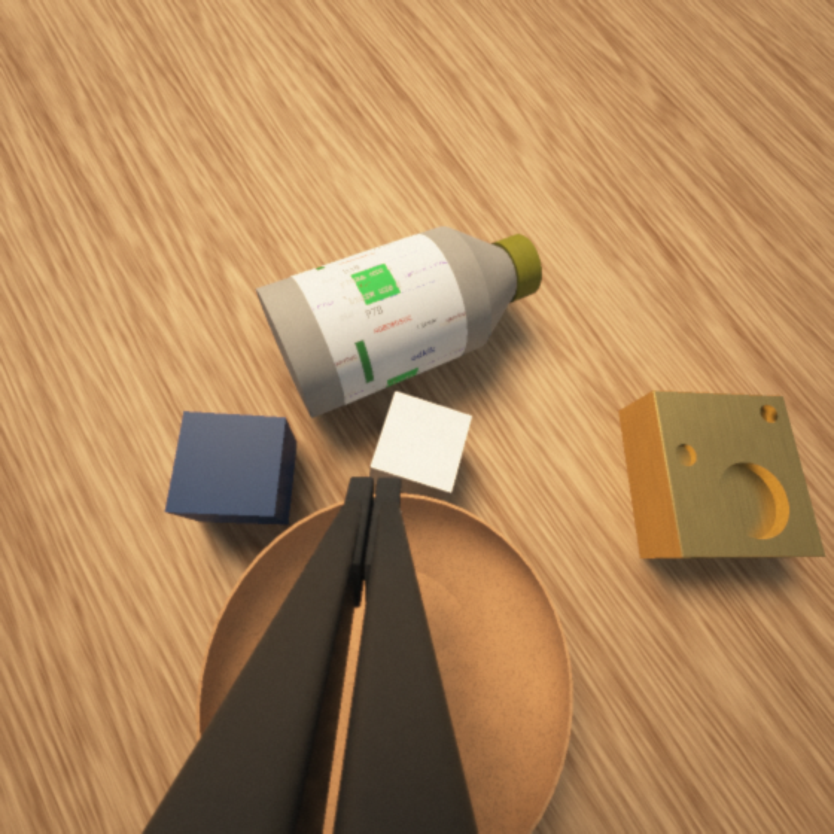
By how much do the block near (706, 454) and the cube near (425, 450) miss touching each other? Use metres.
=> 0.088
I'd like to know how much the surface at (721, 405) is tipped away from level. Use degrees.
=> 0
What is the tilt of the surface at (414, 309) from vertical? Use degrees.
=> 62
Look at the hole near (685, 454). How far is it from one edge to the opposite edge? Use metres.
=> 0.010
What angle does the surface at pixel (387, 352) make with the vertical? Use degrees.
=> 37
